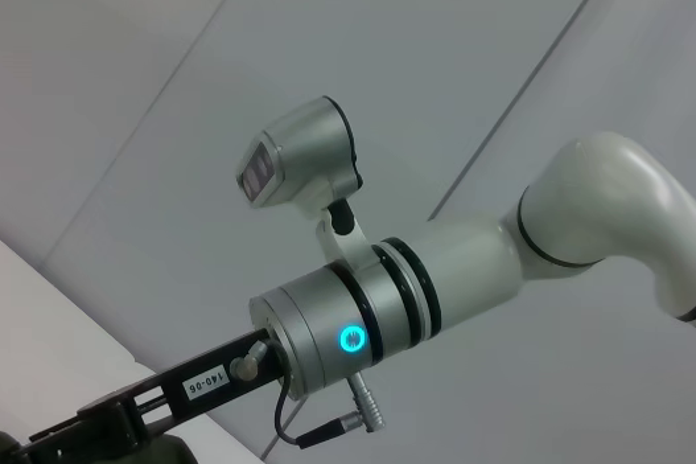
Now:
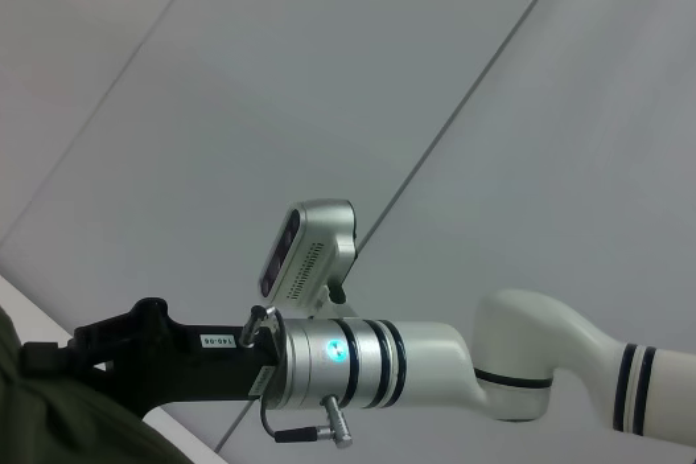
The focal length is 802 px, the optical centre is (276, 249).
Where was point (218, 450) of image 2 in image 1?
[264, 457]
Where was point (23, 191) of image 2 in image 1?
[72, 200]
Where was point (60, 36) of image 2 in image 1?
[107, 49]
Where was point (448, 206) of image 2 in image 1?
[494, 214]
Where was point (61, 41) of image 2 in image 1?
[108, 54]
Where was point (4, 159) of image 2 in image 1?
[54, 169]
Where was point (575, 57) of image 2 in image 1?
[624, 62]
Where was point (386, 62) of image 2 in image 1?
[430, 70]
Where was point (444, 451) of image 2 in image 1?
[492, 461]
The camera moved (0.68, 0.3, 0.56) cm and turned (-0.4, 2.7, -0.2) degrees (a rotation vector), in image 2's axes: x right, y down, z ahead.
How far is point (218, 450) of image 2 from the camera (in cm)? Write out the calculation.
In image 1: (264, 457)
Lens distortion: small
Corrected for the turn = (264, 457) rotated by (0.4, -2.7, 0.2) degrees = (225, 451)
Parallax in x = 225 - 218 = 7 px, too small to triangulate
Estimated depth ≈ 89.2 cm
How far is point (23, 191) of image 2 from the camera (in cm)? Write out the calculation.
In image 1: (72, 200)
Lens distortion: small
Corrected for the turn = (72, 200) rotated by (0.4, -2.7, 0.2) degrees = (31, 193)
Parallax in x = 31 - 23 = 8 px, too small to triangulate
Estimated depth ≈ 100.8 cm
